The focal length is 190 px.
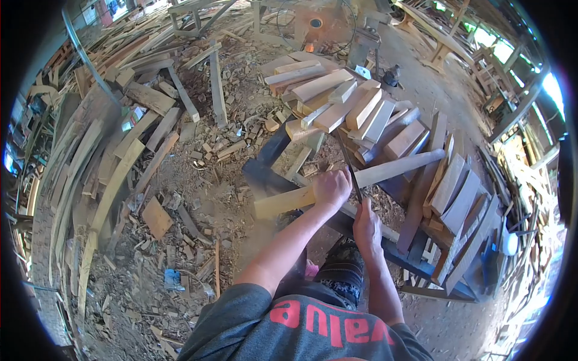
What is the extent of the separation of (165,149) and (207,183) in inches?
19.78

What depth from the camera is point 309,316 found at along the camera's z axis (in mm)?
216

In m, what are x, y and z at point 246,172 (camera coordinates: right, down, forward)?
(-0.124, -0.025, 0.524)

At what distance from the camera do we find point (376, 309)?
0.325 meters

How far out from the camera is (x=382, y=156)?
50.3 centimetres

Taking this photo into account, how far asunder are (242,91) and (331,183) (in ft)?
4.871

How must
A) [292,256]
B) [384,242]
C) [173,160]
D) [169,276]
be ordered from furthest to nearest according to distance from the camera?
[173,160] → [169,276] → [384,242] → [292,256]

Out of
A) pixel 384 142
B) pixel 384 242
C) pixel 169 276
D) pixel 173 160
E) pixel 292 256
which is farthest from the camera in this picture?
pixel 173 160

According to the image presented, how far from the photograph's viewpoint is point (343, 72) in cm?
58.8

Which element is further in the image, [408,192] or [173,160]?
[173,160]

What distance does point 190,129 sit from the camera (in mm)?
1336

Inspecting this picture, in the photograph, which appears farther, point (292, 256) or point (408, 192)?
point (408, 192)

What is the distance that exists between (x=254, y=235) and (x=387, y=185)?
2.744 feet

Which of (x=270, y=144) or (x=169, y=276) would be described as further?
(x=169, y=276)

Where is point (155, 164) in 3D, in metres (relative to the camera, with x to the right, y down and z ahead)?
(-1.069, -0.131, 1.194)

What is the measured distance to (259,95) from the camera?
1501 mm

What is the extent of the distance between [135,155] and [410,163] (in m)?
1.785

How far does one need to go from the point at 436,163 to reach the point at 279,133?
51.7 cm

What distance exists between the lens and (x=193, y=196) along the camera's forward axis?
1.160 meters

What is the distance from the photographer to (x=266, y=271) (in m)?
0.303

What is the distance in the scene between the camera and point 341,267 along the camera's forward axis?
0.564 meters

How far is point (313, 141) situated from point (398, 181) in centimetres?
65.0

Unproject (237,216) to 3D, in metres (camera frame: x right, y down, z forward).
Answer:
(-0.328, 0.221, 1.123)
